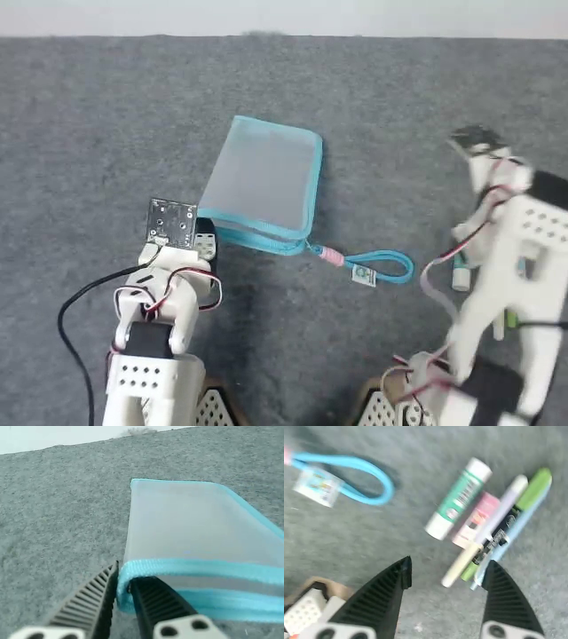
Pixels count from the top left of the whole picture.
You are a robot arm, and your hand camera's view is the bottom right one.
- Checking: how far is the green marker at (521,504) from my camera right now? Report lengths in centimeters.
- I'd estimate 19.8 cm.
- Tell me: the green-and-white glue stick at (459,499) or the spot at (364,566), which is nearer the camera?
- The green-and-white glue stick at (459,499) is nearer.
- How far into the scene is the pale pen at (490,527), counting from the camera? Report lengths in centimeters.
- Approximately 20.3 cm.
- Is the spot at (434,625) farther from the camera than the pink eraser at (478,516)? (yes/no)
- Yes
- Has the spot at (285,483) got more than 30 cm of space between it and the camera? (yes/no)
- No
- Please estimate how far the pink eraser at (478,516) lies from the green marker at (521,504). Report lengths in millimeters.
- About 45 mm, straight-line.
